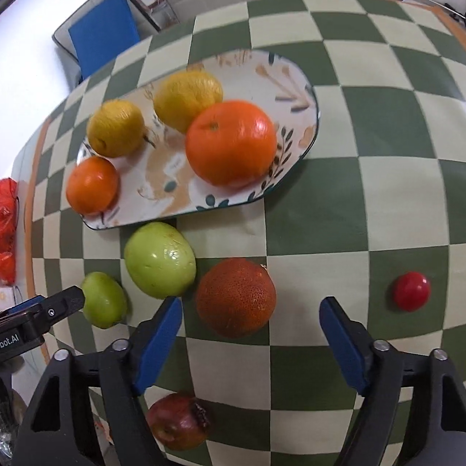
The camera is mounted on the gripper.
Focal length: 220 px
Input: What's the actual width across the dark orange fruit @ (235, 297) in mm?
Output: Best guess: 52mm.
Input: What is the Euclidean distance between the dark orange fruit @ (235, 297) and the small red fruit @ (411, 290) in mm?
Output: About 122mm.
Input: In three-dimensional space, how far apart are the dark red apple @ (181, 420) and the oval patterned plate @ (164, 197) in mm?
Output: approx 203mm
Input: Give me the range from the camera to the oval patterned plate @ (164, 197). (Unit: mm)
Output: I'd estimate 183mm.
